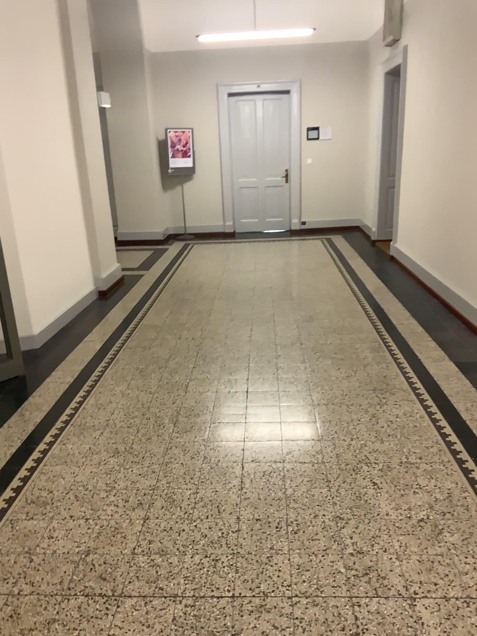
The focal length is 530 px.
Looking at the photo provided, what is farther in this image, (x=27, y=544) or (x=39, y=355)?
(x=39, y=355)

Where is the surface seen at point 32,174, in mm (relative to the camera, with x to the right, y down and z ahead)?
(-1661, -1110, 4266)

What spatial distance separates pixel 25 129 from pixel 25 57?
1.85ft

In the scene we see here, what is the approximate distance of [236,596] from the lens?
1.82 metres

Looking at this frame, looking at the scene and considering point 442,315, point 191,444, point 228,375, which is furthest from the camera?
point 442,315

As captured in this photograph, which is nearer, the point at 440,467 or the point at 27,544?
the point at 27,544

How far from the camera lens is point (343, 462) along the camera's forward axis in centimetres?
256

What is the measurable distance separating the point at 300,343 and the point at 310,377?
0.64 meters

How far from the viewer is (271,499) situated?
231 centimetres

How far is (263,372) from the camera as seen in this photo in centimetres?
360

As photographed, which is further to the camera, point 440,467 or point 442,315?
point 442,315

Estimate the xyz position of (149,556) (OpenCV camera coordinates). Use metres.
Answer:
(-0.34, 0.94, 2.01)

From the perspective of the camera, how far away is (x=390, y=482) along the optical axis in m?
2.39

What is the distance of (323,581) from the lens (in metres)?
1.86

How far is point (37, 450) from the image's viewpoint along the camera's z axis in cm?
277

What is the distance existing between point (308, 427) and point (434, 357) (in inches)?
51.5

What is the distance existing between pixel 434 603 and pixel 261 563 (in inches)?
23.8

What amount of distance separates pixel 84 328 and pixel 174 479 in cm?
251

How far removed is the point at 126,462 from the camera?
2.64m

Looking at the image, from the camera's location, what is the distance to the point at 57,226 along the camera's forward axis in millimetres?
4766

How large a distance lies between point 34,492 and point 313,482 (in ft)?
4.21

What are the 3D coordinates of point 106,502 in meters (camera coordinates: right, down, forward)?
(-0.58, 0.85, 2.34)

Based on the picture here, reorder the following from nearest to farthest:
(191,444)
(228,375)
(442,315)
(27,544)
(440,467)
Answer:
(27,544), (440,467), (191,444), (228,375), (442,315)
